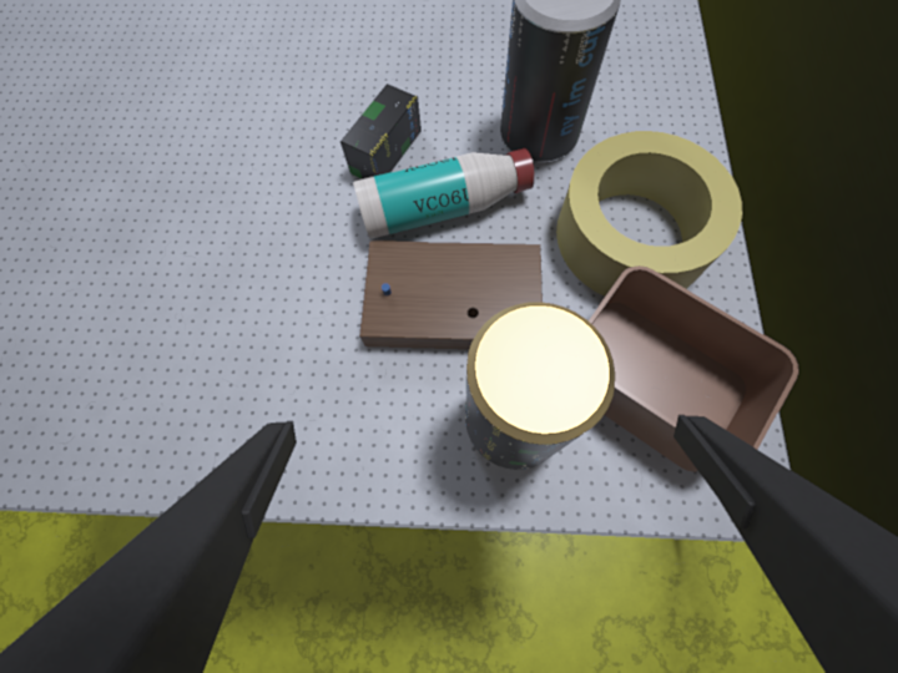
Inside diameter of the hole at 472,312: 0.8 cm
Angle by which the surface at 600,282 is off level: 90°
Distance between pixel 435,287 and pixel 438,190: 7.0 cm
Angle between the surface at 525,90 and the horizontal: 90°
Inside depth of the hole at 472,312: 1.5 cm
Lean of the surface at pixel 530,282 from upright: 90°
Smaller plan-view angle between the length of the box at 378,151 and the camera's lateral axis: 60°
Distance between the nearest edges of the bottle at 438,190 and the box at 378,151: 1.1 cm
